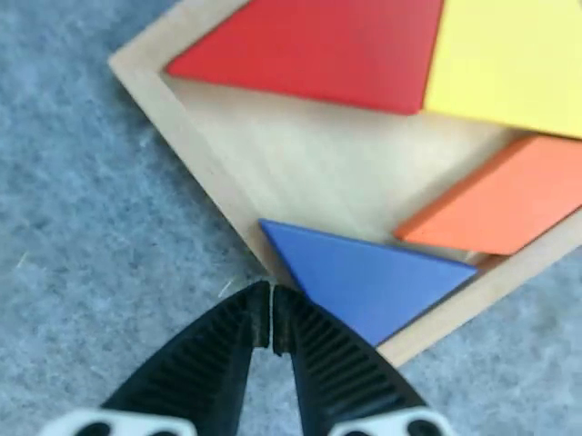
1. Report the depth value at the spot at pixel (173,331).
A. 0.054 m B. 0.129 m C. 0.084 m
B
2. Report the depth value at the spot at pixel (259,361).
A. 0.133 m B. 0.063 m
A
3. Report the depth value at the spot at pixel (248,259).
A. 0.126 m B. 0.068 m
A
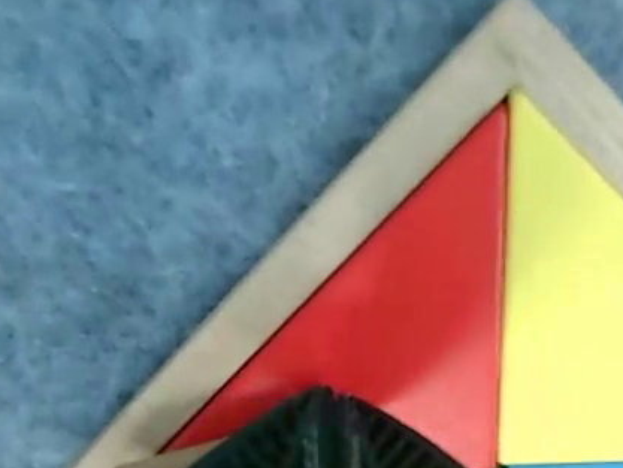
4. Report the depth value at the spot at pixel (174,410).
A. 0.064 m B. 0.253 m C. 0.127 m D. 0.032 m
C
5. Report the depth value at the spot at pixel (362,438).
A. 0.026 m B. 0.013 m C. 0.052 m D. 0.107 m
D
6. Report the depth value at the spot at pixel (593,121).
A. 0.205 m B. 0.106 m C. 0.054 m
B
